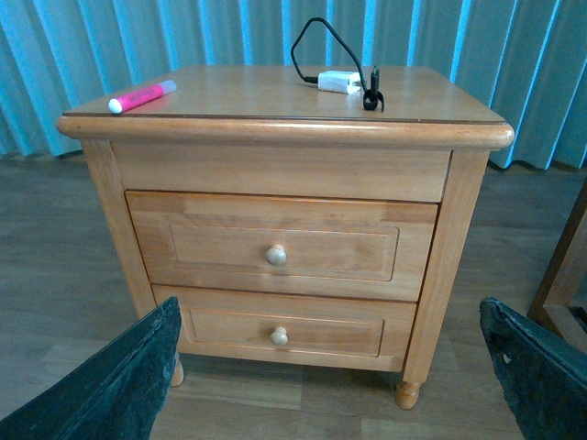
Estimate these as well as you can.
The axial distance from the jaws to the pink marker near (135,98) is 35.6 centimetres.
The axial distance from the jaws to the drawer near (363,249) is 29.5 centimetres.
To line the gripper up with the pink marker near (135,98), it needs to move 19.1 centimetres to the left.
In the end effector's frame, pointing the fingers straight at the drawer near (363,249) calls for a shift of 7.6 centimetres to the right and 18.0 centimetres down.
